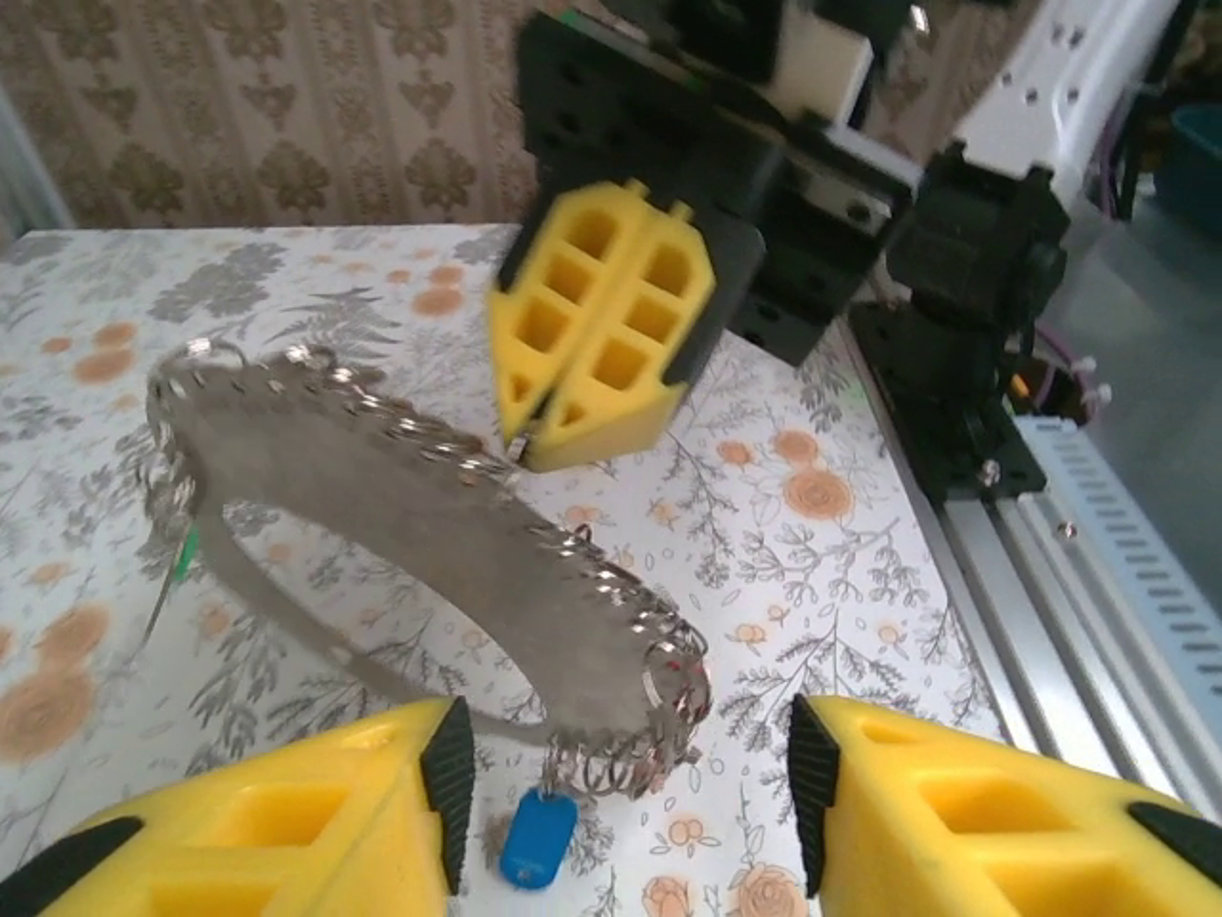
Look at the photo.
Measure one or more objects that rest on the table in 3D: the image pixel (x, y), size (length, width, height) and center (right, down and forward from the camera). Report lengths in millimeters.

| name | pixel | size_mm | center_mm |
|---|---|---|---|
| blue plastic tag | [543, 828] | [32, 23, 16] | [-27, 148, 285] |

